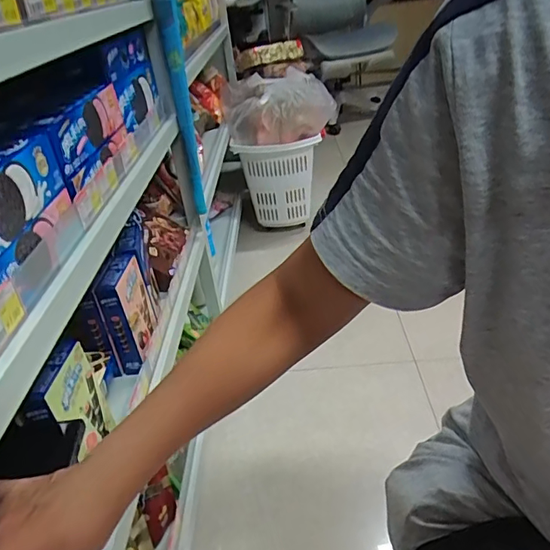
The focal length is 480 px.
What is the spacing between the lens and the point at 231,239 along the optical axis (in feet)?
5.785

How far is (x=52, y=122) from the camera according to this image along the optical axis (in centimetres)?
49.5

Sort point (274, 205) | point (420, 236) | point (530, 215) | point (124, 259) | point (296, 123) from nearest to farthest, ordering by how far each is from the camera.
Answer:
point (530, 215)
point (420, 236)
point (124, 259)
point (296, 123)
point (274, 205)

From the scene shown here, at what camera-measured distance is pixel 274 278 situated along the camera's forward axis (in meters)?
0.396

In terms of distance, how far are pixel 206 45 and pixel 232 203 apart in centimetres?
62.9

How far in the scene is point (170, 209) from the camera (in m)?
1.074

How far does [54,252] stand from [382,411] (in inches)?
34.34

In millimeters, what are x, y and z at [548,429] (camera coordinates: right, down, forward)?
(152, 86, 269)

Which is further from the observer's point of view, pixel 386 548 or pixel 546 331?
pixel 386 548

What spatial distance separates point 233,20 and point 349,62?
0.786 m

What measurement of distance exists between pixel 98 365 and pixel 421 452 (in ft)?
1.390

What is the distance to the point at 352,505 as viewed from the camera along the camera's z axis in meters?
0.934

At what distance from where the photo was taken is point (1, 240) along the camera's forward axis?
379 millimetres

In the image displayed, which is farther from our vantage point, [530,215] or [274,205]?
[274,205]

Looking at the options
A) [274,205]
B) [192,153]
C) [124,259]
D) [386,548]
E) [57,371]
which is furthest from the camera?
[274,205]

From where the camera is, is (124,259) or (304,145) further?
(304,145)

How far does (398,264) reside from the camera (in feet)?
0.947

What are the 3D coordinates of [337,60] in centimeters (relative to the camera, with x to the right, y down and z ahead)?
(32.2, -109.8, 248.1)

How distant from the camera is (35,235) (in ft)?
1.400

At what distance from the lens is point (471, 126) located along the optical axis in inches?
8.98

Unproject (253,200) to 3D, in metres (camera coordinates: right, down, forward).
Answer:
(-0.078, -0.271, 1.752)

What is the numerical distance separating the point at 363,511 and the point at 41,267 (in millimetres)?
769

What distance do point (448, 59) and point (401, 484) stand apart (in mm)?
354
